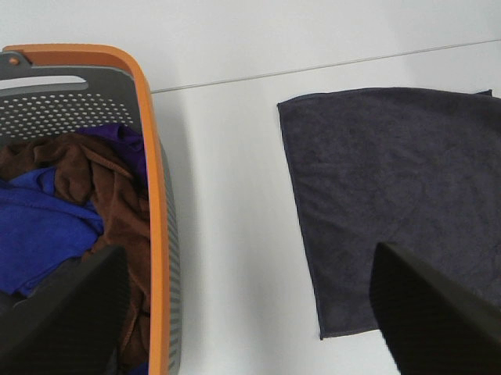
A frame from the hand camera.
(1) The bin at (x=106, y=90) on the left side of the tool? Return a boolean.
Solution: true
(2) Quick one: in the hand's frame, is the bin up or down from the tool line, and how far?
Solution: up: 0.2 cm
